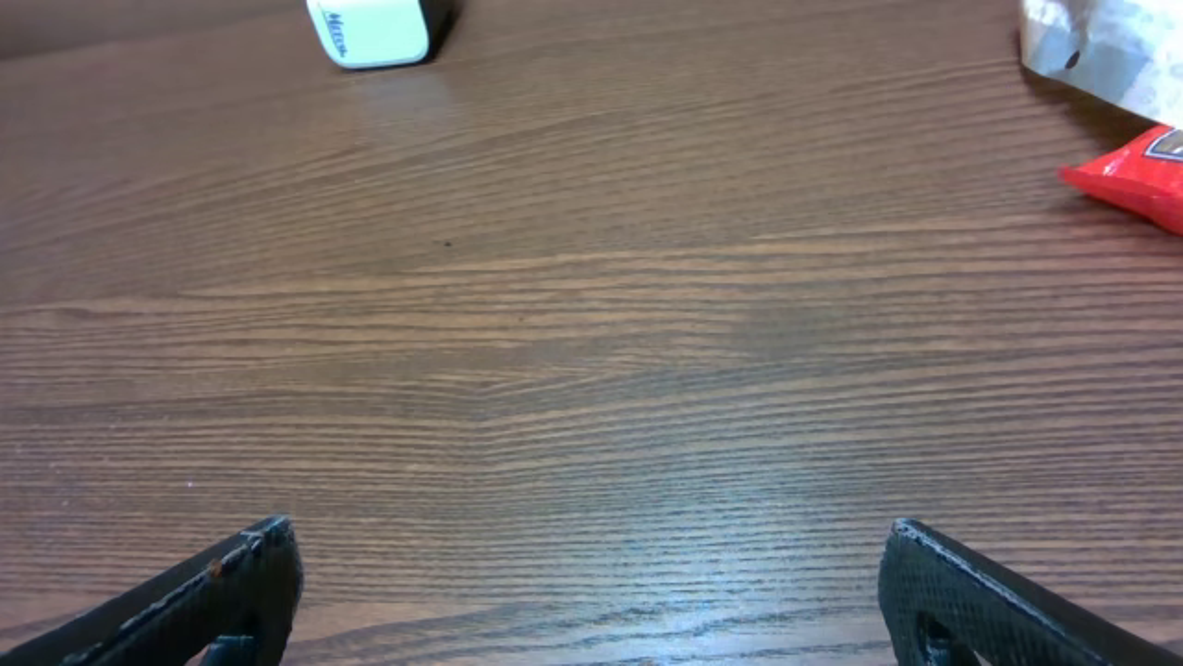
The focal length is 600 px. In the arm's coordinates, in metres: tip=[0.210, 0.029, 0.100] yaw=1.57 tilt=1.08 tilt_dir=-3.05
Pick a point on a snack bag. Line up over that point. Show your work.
Snack bag: at (1132, 178)
Going straight down, the gripper lands at: (646, 662)
Error right in the picture ≈ 0.200 m
Error up in the picture ≈ 0.159 m
Picture right, in the arm's axes = (cos(yaw), sin(yaw)) = (cos(1.57), sin(1.57)) = (0.001, 1.000)
Picture up, in the arm's axes = (-sin(yaw), cos(yaw)) = (-1.000, 0.001)
Move = error right × picture right + error up × picture up = 0.200 × (0.001, 1.000) + 0.159 × (-1.000, 0.001) = (-0.159, 0.200) m
New position = tip + move = (0.210, 0.029) + (-0.159, 0.200) = (0.051, 0.229) m
Length of the move = √((-0.159)² + 0.200²) = 0.256 m
Lined up already (within 0.02 m)? 0.256 ≥ 0.02, so no
